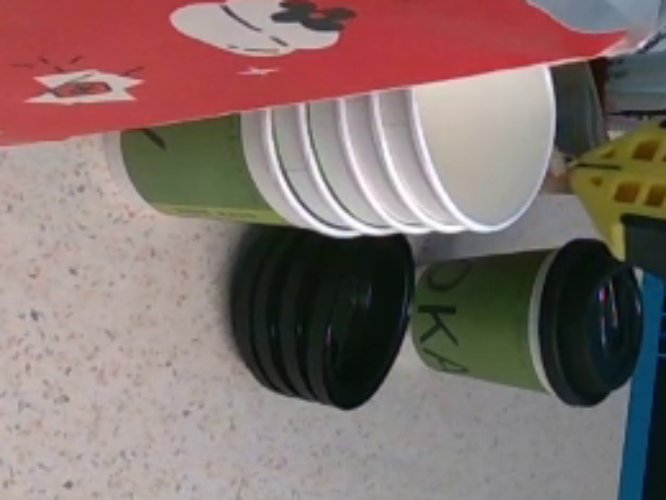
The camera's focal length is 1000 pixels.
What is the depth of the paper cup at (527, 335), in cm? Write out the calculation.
Real span ≈ 7.0 cm
Edges: (527, 255), (527, 388)
Span in pixels = 388 - 255 = 133 px
Depth = focal length · real span / span in pixels = 1000 · 7.0 / 133 = 52.6 cm
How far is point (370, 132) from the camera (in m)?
0.32
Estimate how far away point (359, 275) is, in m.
0.49
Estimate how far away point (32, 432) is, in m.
0.41
